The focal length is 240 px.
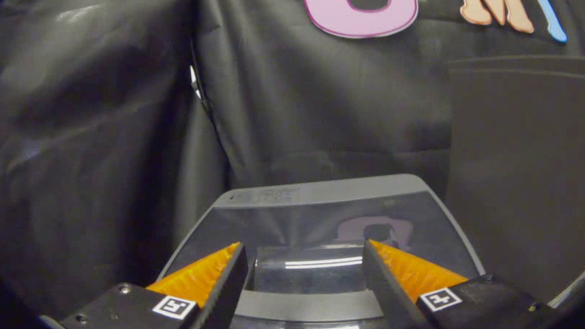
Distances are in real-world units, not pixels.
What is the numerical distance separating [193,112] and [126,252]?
0.321 m

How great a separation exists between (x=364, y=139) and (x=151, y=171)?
1.339 feet

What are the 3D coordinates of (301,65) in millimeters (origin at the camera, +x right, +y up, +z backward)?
(15, 224, -431)

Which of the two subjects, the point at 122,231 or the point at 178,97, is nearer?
the point at 122,231

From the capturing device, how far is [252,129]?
18.94 inches

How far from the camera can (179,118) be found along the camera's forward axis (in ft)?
1.343

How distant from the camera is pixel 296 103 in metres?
0.460

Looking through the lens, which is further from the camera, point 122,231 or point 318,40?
point 318,40

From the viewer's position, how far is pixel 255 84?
1.475 ft

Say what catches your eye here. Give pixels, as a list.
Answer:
- grey panel (542,171)
- washing machine (320,288)

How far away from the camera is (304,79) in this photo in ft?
1.448

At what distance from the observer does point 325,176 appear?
0.517 meters

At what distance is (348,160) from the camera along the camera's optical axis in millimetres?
494

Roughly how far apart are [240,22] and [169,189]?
400mm

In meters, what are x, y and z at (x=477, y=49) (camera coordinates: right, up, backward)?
(0.406, 0.286, -0.340)

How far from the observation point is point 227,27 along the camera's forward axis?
1.308 ft

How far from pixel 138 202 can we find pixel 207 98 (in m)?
0.270
